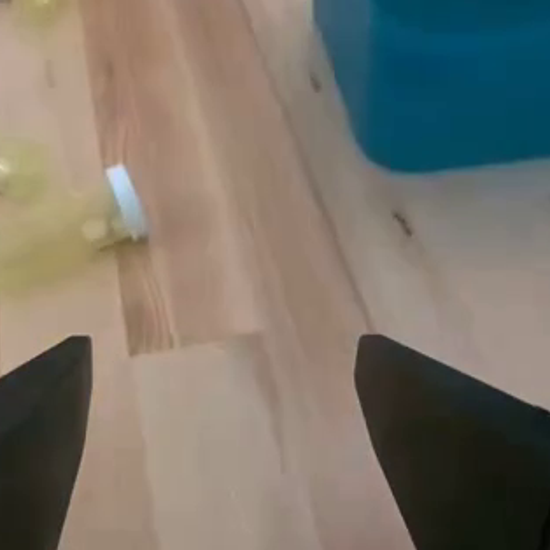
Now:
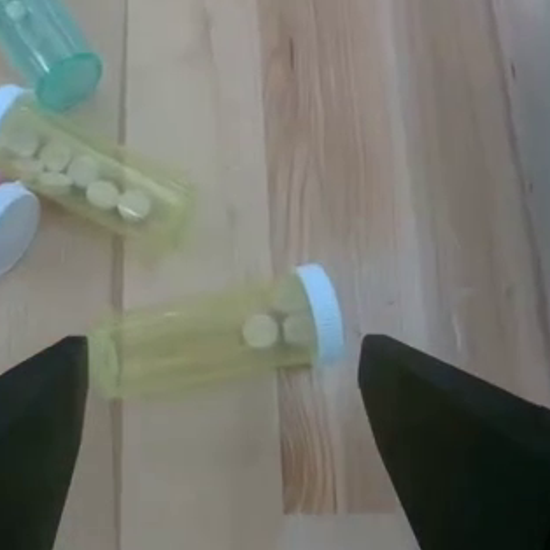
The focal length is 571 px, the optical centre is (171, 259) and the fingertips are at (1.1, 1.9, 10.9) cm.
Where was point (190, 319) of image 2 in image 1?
[45, 233]
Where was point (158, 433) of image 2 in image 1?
[27, 313]
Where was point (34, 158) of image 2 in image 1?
out of view
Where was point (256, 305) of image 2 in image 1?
[89, 212]
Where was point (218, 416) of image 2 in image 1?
[72, 294]
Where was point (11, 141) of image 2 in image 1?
out of view
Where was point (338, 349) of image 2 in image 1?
[139, 218]
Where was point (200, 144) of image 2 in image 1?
[48, 130]
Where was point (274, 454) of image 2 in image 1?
[118, 315]
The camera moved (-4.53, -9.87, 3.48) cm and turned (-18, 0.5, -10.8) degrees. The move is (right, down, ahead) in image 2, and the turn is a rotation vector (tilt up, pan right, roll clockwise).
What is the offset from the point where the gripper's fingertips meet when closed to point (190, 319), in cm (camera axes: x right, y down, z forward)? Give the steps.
Same point in image 1: (45, 233)
Lens distortion: small
Without the rotation = (45, 233) rotated by (18, -0.5, 10.8) degrees = (56, 19)
Disparity in y = 19 - 319 = -300 px
Pixels from centre = 19 - 259 = -240 px
Depth = (focal length * move down - pixels from centre * move ahead) / disparity = (571 * (-9.87) - (-240) * 3.48) / (-300) = (-5635.77 - (-835.2)) / (-300) = -4800.57 / (-300) = 16.0 cm
Right of the camera = (x - centre x) * depth / focal length = (190 - 171) * 16.0 / 571 = 0.5 cm
Down from the camera = (y - centre y) * depth / focal length = (319 - 259) * 16.0 / 571 = 1.7 cm
Offset = (right, down, depth) - fingertips = (0.5, 1.7, 16.0) - (1.1, 1.9, 10.9) = (-0.6, -0.2, 5.1) cm
Between the fingers? no
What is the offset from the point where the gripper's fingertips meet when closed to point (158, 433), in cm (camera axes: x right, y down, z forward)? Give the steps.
Same point in image 1: (27, 313)
Lens distortion: small
Without the rotation = (27, 313) rotated by (18, -0.5, 10.8) degrees = (27, 103)
Disparity in y = 103 - 433 = -330 px
Pixels from centre = 103 - 259 = -156 px
Depth = (focal length * move down - pixels from centre * move ahead) / disparity = (571 * (-9.87) - (-156) * 3.48) / (-330) = (-5635.77 - (-542.88)) / (-330) = -5092.89 / (-330) = 15.4 cm
Right of the camera = (x - centre x) * depth / focal length = (158 - 171) * 15.4 / 571 = -0.4 cm
Down from the camera = (y - centre y) * depth / focal length = (433 - 259) * 15.4 / 571 = 4.7 cm
Offset = (right, down, depth) - fingertips = (-0.4, 4.7, 15.4) - (1.1, 1.9, 10.9) = (-1.5, 2.8, 4.5) cm
Between the fingers? no
